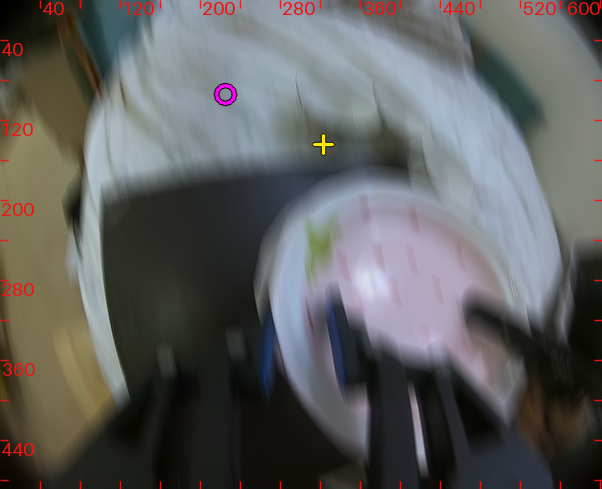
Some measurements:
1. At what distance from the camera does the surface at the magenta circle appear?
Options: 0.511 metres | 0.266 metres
0.266 metres
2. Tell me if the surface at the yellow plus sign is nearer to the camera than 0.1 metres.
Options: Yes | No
No
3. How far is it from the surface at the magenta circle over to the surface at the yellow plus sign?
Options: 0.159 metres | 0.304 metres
0.159 metres
